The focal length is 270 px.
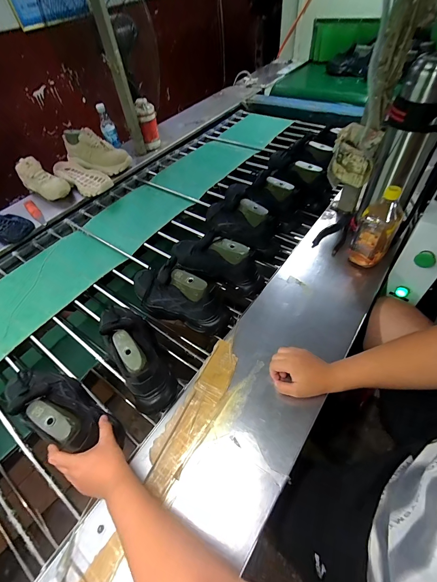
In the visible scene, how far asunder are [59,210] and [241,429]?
3.588ft

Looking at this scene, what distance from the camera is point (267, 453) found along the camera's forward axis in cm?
48.3

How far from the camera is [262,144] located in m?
1.38

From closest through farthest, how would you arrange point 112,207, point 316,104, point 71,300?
point 71,300 < point 112,207 < point 316,104

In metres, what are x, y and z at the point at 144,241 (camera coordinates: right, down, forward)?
(-0.254, -0.171, 0.935)

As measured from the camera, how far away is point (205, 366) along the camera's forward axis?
1.951 ft

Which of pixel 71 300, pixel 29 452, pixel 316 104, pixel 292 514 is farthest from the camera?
pixel 316 104

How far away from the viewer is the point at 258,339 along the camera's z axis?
623mm

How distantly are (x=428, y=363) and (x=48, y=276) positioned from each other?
39.21 inches

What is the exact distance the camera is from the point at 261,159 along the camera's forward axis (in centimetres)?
129.6

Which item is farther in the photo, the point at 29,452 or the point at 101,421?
the point at 29,452

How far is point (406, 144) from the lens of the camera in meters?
0.60

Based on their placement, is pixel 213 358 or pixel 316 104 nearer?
pixel 213 358

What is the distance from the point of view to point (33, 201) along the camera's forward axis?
113.6 centimetres

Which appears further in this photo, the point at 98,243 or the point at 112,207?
the point at 112,207

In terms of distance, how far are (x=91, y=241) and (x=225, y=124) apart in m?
1.17

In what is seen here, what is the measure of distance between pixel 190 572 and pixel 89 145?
1399 mm

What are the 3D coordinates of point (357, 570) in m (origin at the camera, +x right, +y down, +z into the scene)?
(0.217, 0.436, 0.427)

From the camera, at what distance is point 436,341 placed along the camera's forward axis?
0.41 meters

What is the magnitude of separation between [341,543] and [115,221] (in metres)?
1.11

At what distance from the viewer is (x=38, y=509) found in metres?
0.82

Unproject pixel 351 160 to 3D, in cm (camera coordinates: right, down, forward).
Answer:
(34.9, -34.5, 72.2)

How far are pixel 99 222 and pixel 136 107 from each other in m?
0.62
